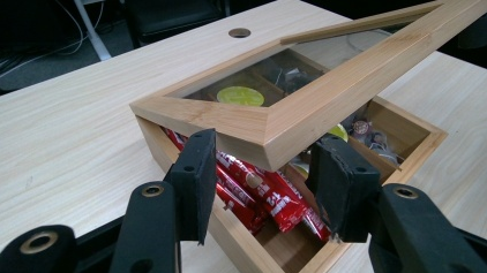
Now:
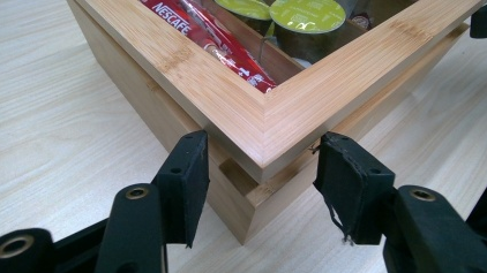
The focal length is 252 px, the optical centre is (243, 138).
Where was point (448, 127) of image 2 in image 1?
[446, 208]
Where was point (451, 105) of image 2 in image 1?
[448, 186]
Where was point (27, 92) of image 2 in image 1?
[104, 188]
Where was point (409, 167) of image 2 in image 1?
hidden
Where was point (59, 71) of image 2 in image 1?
[126, 168]
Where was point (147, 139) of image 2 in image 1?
hidden
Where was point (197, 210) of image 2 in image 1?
on the gripper
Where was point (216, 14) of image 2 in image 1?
hidden
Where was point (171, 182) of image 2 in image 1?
on the gripper
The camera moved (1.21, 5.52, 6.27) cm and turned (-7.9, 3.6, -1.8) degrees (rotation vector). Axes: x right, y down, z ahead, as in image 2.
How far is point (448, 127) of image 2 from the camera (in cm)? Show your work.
In image 1: (446, 208)
Lens distortion: small
Without the rotation = (446, 208) rotated by (7.9, -3.6, 1.8) degrees = (414, 175)
Shift in y = 175 - 127 = 48 px
Pixels from centre = 175 - 138 = 37 px
Depth = (focal length × move down - pixels from centre × move ahead) / shift = (252 × 5.52 - 37 × 6.27) / 48 = (1391.04 - 231.99) / 48 = 1159.05 / 48 = 24.1 cm
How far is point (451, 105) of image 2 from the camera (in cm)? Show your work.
In image 1: (448, 186)
Lens distortion: small
Without the rotation = (448, 186) rotated by (7.9, -3.6, 1.8) degrees = (419, 155)
Shift in y = 155 - 105 = 50 px
Pixels from centre = 155 - 138 = 17 px
Depth = (focal length × move down - pixels from centre × move ahead) / shift = (252 × 5.52 - 17 × 6.27) / 50 = (1391.04 - 106.59) / 50 = 1284.45 / 50 = 25.7 cm
